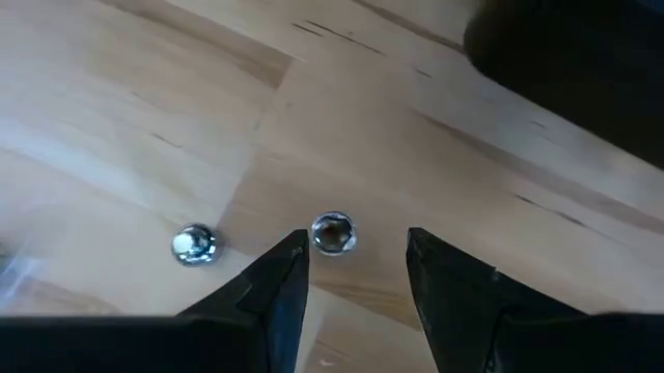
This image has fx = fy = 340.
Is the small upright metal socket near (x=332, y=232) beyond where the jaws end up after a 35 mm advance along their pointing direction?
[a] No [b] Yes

[a]

